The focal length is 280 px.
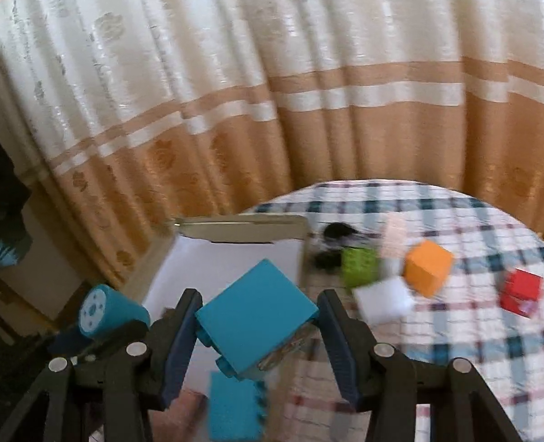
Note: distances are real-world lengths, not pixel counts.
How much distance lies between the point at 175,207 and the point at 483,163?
69.8 centimetres

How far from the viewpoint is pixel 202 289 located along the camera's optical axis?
1.050 feet

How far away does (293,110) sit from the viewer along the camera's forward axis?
45.4 centimetres

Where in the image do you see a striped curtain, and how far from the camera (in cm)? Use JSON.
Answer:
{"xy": [300, 70], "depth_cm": 39.8}

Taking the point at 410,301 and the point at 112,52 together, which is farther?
the point at 112,52

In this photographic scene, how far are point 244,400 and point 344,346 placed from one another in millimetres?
144

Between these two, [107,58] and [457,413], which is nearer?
[457,413]

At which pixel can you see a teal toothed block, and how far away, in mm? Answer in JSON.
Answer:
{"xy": [232, 410], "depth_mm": 173}

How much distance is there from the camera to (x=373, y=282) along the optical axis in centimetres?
26.4

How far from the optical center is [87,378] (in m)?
0.058

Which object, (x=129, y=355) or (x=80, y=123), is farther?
(x=80, y=123)

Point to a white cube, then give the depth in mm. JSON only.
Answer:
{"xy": [384, 301], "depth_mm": 241}

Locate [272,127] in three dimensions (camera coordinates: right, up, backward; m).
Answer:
(0.002, 0.164, -0.470)

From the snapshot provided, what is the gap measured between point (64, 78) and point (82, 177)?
35.6 cm

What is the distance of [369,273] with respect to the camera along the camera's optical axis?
0.259 m

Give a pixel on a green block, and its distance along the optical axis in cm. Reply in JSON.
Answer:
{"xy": [359, 267], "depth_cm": 26.3}

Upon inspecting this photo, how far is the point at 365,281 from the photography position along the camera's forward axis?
0.265 metres

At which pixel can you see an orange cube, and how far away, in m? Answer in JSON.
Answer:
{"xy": [429, 267], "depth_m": 0.236}

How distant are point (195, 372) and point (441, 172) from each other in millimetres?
443

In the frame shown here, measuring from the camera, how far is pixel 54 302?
104.3cm

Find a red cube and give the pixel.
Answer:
(522, 292)

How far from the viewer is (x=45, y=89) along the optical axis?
1.845ft

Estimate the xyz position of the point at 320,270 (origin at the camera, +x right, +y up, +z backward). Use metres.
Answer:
(0.058, -0.058, -0.321)
